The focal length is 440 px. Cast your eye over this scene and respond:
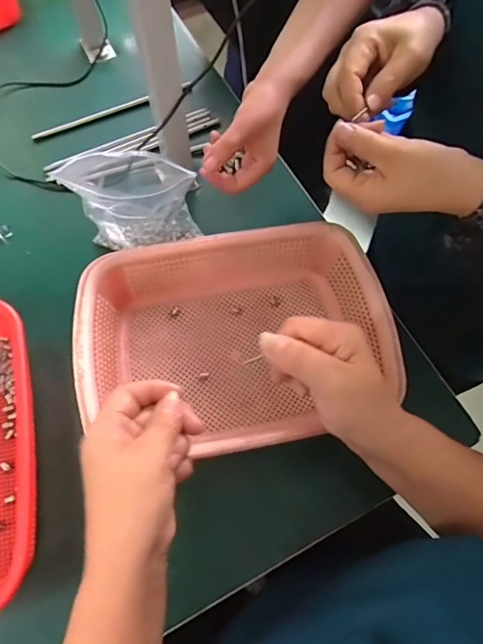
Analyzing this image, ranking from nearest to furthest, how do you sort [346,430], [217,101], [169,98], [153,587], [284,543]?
[153,587], [346,430], [169,98], [284,543], [217,101]

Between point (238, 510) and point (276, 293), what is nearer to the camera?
point (276, 293)

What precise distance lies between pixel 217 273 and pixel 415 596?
351mm

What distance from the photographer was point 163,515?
27.8 cm

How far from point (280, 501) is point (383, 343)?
0.942 feet

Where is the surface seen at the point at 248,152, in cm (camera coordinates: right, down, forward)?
(0.7, -17.1, 44.7)

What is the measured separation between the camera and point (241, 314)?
1.679 feet

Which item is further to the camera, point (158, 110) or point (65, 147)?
point (65, 147)

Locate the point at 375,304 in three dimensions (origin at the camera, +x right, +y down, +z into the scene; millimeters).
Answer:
(132, -17, 437)

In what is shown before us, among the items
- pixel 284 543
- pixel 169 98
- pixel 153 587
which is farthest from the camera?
pixel 284 543

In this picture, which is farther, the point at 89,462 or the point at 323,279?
the point at 323,279

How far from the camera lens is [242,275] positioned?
513 mm

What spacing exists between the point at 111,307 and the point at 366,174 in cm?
29.3

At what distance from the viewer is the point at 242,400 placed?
476 mm

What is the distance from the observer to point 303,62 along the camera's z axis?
0.443m

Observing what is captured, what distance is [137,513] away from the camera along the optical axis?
0.268 metres

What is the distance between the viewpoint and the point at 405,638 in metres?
0.237

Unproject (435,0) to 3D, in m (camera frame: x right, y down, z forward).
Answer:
(0.174, -0.289, 0.399)

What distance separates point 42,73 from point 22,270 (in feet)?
1.145

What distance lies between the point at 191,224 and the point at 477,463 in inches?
15.63

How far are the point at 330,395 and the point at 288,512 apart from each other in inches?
13.65

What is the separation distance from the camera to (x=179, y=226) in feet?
1.819

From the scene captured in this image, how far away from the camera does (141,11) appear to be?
377 mm
